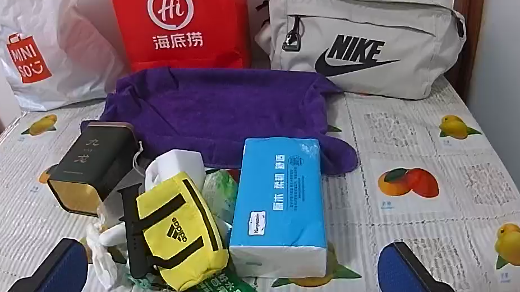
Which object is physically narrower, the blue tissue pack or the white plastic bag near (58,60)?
The blue tissue pack
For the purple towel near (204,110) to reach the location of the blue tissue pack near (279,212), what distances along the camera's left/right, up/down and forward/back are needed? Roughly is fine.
4 in to the right / 5 in down / 10 in back
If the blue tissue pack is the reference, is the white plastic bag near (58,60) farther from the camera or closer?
Farther
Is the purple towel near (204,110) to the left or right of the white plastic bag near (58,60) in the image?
Right
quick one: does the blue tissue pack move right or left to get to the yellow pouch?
Left
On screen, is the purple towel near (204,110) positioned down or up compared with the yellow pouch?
Up
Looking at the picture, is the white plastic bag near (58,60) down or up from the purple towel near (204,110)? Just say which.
Up
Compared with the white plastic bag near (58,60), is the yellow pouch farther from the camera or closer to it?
Closer
